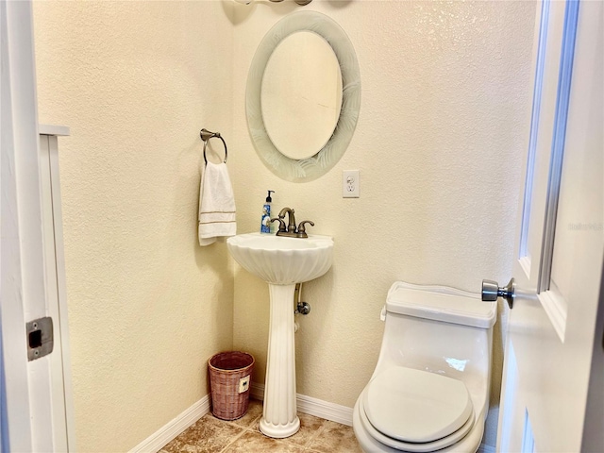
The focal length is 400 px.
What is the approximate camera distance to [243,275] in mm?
2137

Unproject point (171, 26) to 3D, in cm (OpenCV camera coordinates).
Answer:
(-54, -82, 164)

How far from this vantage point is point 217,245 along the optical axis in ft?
6.62

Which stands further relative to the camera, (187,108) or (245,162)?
(245,162)

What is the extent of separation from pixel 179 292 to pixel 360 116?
1140mm

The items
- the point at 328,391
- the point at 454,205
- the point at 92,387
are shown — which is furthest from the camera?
the point at 328,391

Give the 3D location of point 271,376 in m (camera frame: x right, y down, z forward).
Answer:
(-0.14, 0.70, 1.85)

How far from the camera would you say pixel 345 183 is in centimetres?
185

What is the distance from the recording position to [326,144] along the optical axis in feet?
6.20

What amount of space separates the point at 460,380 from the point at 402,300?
14.0 inches

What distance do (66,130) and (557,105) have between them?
2.75ft

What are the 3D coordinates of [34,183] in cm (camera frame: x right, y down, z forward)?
(-36, -6, 53)

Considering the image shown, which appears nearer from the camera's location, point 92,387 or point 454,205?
point 92,387

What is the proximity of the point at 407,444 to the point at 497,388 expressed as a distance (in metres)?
0.73

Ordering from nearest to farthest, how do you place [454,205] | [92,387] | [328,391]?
1. [92,387]
2. [454,205]
3. [328,391]

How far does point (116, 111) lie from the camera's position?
143 centimetres

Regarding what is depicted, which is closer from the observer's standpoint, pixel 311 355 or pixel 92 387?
pixel 92 387

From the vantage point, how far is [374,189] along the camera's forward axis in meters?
1.80

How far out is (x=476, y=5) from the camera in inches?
61.6

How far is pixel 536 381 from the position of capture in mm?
491

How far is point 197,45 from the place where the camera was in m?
1.79

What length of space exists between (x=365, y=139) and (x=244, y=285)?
0.99 m

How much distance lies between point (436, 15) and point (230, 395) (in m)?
1.93
